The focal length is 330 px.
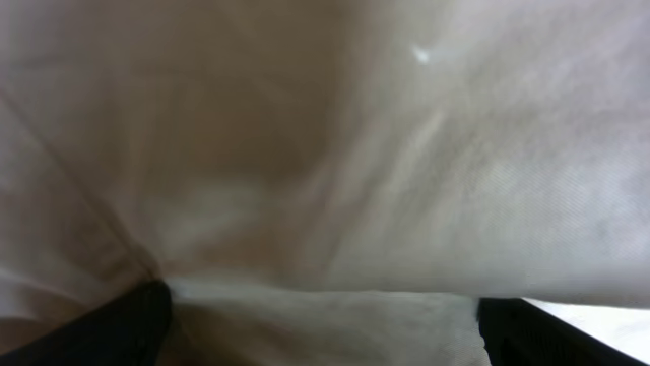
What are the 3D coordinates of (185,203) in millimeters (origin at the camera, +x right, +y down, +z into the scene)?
(-36, 5, 85)

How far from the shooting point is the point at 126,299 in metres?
0.079

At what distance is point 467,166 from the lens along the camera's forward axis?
80 mm

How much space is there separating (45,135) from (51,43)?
0.022 m

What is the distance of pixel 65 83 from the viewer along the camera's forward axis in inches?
2.92

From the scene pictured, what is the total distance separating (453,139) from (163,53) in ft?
0.224

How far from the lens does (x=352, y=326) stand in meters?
0.099

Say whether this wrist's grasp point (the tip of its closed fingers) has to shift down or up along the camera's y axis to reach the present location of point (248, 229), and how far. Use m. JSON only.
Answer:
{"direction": "up", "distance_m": 0.022}

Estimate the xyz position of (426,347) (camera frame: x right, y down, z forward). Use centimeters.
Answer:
(3.1, 5.0, 10.2)

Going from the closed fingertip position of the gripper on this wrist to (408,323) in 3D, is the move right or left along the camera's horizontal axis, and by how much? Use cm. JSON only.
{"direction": "right", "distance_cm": 2.6}

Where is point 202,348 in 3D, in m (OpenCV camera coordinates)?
(-0.038, 0.050, 0.100)

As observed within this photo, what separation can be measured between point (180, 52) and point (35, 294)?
0.282 feet

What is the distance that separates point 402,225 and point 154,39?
0.238 ft

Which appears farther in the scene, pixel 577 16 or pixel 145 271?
pixel 145 271

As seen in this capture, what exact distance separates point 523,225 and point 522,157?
19 millimetres

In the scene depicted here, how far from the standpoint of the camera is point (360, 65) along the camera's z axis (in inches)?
2.83

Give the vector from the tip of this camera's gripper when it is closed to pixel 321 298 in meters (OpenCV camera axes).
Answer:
(0.000, -0.001, 0.001)

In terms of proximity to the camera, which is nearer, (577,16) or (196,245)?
(577,16)

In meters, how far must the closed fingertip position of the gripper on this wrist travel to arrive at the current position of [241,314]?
0.024

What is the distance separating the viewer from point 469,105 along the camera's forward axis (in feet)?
0.245

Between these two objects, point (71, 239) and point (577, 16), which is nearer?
point (577, 16)

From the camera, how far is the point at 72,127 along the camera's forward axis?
7.8cm

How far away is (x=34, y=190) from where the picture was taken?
0.084m

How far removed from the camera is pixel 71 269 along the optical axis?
0.306ft

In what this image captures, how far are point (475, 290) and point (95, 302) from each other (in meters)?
0.111
